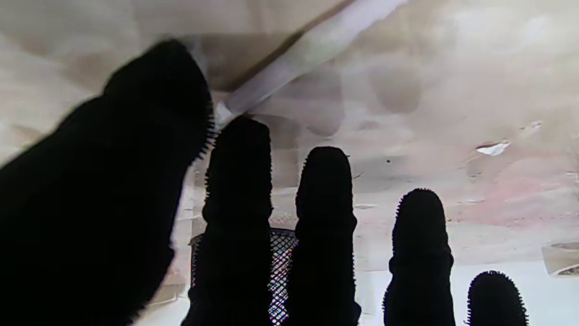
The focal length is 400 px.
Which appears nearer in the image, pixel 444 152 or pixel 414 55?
pixel 414 55

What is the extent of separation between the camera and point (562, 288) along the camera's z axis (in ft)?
1.95

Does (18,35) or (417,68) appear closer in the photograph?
(18,35)

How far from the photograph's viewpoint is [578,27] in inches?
3.80

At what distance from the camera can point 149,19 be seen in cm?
8.6

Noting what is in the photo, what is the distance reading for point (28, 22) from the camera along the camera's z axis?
85mm

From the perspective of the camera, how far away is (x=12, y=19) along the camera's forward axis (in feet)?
0.28

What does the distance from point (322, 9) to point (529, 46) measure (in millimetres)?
58

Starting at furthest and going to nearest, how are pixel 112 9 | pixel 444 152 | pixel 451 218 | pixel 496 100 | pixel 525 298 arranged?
1. pixel 525 298
2. pixel 451 218
3. pixel 444 152
4. pixel 496 100
5. pixel 112 9

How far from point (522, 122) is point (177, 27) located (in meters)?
0.12

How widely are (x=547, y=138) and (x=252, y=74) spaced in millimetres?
128

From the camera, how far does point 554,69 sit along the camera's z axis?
0.372ft

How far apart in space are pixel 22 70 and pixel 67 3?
0.098ft

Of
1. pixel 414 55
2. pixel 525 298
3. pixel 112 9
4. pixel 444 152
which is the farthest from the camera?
pixel 525 298

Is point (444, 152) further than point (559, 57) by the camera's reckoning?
Yes

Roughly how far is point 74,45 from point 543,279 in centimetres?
70.9

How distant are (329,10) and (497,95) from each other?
6.9 cm

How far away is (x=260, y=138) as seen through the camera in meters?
0.12

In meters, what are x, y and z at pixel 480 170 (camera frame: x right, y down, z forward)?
(0.094, 0.004, 0.192)

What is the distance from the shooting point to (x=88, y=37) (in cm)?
9.0

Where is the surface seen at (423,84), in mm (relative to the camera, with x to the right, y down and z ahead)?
(40, -23, 117)

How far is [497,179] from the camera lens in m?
0.21

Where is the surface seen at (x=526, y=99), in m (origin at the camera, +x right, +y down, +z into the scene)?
(0.078, -0.021, 0.129)
